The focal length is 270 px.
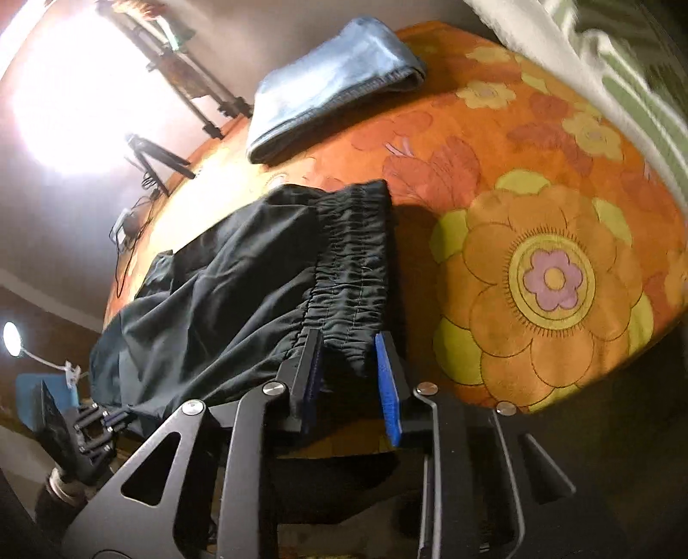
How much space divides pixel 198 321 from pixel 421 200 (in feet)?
0.724

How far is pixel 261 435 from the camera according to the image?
0.181 ft

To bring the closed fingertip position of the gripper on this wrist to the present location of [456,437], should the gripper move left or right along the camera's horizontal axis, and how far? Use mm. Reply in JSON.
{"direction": "right", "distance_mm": 28}

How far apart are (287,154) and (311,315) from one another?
0.807 ft

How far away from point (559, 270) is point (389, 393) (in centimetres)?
14.0

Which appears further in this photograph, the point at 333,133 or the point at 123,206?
the point at 123,206

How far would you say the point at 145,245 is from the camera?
1.637 feet

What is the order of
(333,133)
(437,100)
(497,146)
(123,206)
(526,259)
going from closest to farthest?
(526,259), (497,146), (437,100), (333,133), (123,206)

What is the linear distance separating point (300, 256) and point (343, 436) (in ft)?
0.410

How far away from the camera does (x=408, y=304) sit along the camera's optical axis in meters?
0.170

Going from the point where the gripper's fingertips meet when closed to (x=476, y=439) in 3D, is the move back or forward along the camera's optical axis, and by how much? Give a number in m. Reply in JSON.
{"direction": "back", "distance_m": 0.070}

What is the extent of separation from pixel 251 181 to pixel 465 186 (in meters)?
0.270

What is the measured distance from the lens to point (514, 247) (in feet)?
0.494

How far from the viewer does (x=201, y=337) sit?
21.7cm

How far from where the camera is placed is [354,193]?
0.176m

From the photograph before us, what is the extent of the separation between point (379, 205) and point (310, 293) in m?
0.072

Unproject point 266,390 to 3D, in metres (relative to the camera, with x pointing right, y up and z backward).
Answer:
(-0.025, -0.037, -0.074)

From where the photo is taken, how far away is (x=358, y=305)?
5.57 inches

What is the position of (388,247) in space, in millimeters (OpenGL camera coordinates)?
(27, 15, -159)

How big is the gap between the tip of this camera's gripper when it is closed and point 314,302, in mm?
36

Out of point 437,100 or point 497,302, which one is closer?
point 497,302

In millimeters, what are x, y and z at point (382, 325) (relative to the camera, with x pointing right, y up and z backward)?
(19, -28, -133)

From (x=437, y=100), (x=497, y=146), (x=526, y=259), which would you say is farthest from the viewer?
(x=437, y=100)

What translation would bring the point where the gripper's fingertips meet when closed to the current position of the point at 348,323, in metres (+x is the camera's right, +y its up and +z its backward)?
(0.001, 0.009, -0.008)

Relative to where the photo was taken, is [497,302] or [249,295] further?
[249,295]

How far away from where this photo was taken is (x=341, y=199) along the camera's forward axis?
177 millimetres

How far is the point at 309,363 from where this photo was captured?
91 mm
